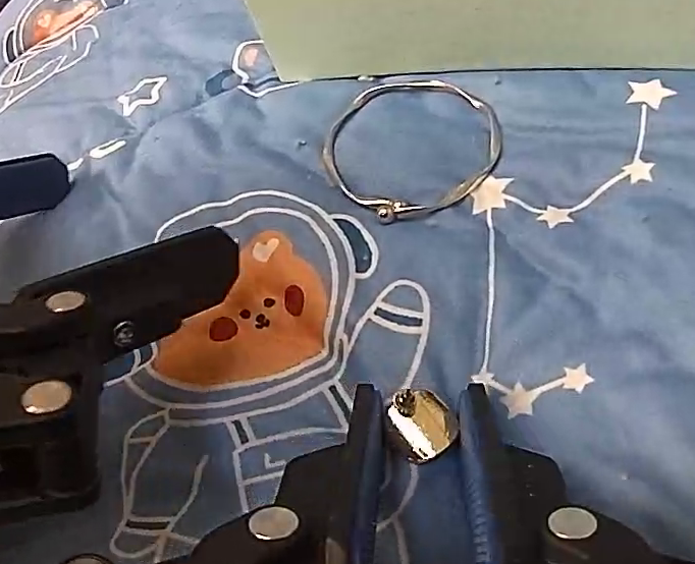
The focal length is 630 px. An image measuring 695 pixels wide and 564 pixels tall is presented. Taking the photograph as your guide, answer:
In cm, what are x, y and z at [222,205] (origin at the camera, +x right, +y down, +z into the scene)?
(-3.6, -2.2, 17.8)

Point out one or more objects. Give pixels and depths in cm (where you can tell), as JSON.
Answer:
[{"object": "thin silver bangle", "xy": [419, 155]}, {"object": "box", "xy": [562, 12], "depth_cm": 15.7}, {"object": "small pendant", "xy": [421, 427], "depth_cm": 11.7}]

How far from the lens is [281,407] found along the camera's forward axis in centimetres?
13.3

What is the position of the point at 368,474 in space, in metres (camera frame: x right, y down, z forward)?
(0.003, 0.032, 0.099)

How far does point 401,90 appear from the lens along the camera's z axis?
190 millimetres

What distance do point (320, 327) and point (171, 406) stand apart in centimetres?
4.0

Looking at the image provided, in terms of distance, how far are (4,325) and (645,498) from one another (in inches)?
4.54

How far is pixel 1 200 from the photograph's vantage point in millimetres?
181

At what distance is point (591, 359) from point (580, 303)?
14 millimetres

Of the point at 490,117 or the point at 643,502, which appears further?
the point at 490,117

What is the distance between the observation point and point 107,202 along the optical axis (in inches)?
7.67

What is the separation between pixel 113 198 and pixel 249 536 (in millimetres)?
145

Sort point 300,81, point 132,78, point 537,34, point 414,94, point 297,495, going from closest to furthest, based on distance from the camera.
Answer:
point 297,495 < point 537,34 < point 414,94 < point 300,81 < point 132,78

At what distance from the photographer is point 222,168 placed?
0.189m

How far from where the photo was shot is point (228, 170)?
0.188 m

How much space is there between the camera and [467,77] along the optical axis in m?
0.184

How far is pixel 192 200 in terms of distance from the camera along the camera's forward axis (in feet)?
0.603

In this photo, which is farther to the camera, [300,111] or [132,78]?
[132,78]
